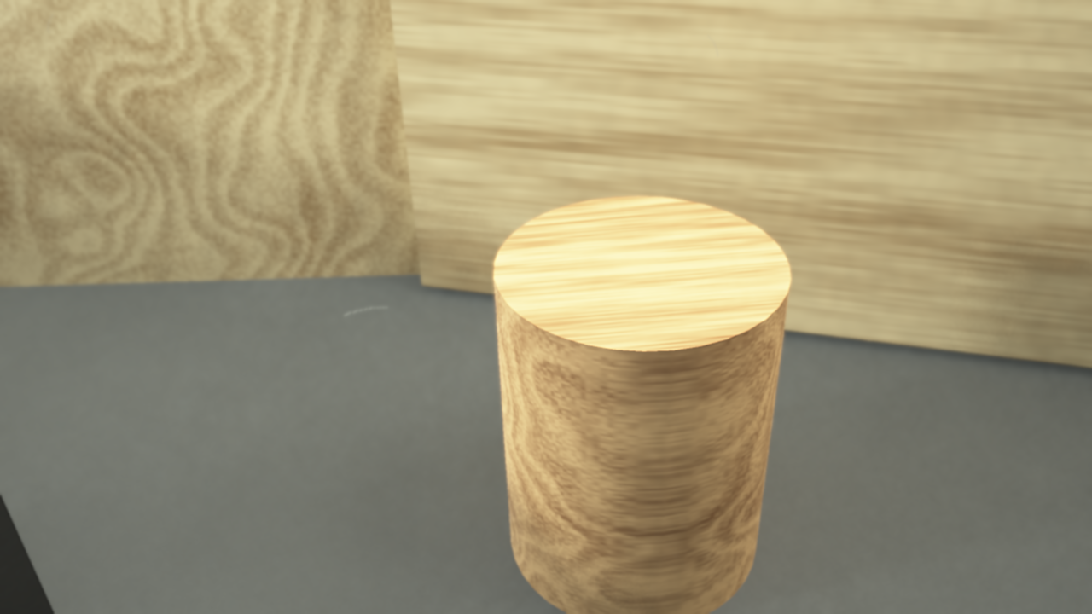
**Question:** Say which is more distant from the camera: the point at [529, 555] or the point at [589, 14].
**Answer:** the point at [589, 14]

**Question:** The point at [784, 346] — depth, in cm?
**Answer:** 28.1 cm

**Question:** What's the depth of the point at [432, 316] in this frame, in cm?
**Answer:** 29.8 cm

